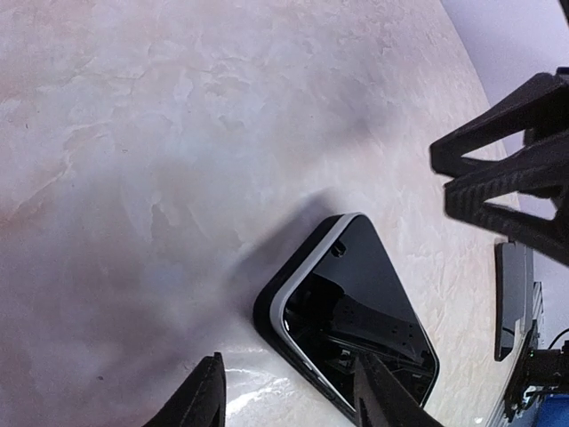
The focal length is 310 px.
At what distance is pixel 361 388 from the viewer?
7.9 cm

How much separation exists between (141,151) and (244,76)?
0.216 ft

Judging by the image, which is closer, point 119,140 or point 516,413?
point 119,140

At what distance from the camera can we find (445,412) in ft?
0.691

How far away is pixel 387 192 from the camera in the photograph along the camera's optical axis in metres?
0.196

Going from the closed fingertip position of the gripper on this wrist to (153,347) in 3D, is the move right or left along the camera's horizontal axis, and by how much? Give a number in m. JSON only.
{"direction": "left", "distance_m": 0.050}

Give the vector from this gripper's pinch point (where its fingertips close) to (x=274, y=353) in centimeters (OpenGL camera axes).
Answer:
(-0.6, -1.1, -3.6)

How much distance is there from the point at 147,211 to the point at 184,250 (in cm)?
2.1

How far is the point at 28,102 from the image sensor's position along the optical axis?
86 millimetres

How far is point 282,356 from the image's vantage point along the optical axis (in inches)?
5.17

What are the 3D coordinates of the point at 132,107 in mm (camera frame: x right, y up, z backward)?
(-62, 43, -111)

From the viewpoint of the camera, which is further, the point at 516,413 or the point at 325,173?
the point at 516,413

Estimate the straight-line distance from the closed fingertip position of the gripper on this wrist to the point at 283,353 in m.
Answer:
0.036

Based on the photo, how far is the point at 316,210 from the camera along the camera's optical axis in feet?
0.520

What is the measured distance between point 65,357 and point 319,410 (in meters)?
0.121

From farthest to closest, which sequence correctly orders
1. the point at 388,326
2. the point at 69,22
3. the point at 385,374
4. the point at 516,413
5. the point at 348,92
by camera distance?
the point at 516,413 → the point at 348,92 → the point at 388,326 → the point at 69,22 → the point at 385,374

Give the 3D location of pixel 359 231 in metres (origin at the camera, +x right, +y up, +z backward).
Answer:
(0.036, -0.009, -0.151)

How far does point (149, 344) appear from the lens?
0.101 meters

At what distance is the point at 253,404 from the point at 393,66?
26.4cm

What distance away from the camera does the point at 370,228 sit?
0.514ft

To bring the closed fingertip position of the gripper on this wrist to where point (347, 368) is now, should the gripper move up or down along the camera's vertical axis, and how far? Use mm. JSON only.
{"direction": "down", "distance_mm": 23}

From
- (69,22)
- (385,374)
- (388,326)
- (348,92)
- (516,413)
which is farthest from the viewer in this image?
(516,413)

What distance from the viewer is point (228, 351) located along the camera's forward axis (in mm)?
118

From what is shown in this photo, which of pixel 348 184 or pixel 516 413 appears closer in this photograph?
pixel 348 184

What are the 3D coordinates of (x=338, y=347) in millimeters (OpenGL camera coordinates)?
(24, -61, -134)

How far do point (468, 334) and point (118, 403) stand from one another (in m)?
0.287

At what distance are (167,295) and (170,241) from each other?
0.021 meters
